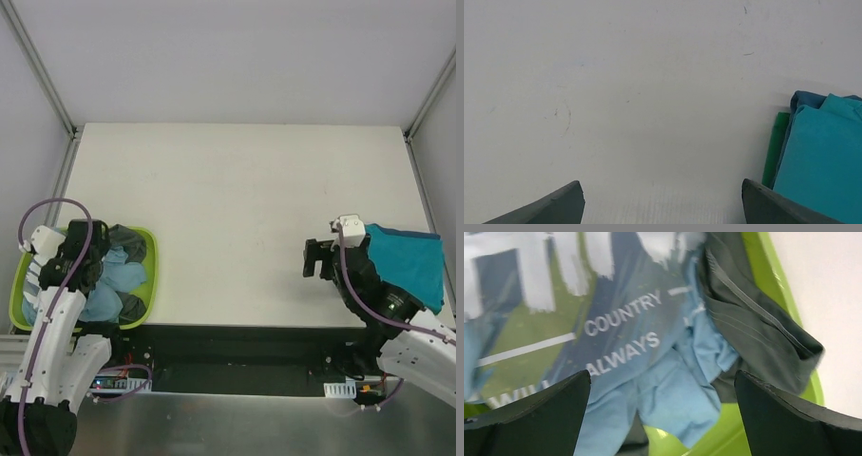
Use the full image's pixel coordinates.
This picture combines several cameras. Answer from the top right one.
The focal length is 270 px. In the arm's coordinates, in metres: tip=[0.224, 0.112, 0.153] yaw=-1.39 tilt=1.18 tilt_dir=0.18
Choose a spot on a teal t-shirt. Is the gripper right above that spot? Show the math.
Teal t-shirt: pixel (833, 171)
Going straight down, the gripper lands at: (664, 210)
Error right in the image ≈ 0.144 m
Error up in the image ≈ 0.024 m
Image right, in the arm's axes = (cos(yaw), sin(yaw)) = (cos(-1.39), sin(-1.39)) = (0.180, -0.984)
Image up, in the arm's axes = (-sin(yaw), cos(yaw)) = (0.984, 0.180)
Move = error right × image right + error up × image up = 0.144 × (0.180, -0.984) + 0.024 × (0.984, 0.180) = (0.050, -0.137) m
New position = tip + move = (0.224, 0.112) + (0.050, -0.137) = (0.274, -0.025) m
Length of the move = √(0.050² + (-0.137)²) = 0.146 m
Lined up (within 0.02 m)? 0.146 ≥ 0.02, so no
